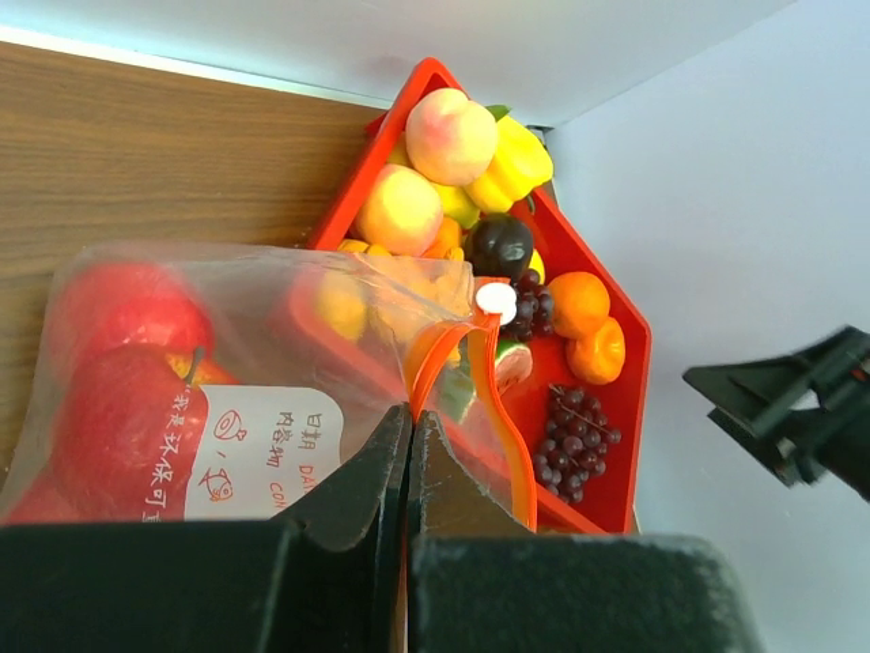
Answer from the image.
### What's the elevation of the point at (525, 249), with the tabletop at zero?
Around 10.2cm

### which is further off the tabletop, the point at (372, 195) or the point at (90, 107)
The point at (372, 195)

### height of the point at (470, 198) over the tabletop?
Around 6.6cm

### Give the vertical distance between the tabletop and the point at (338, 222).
Around 7.8cm

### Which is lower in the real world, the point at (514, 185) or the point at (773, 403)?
The point at (514, 185)

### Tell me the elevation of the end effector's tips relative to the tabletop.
Around 24.6cm

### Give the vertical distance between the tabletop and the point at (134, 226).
Around 0.0cm

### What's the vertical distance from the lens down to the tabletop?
Around 35.9cm

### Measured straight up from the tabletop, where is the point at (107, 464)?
Around 10.5cm

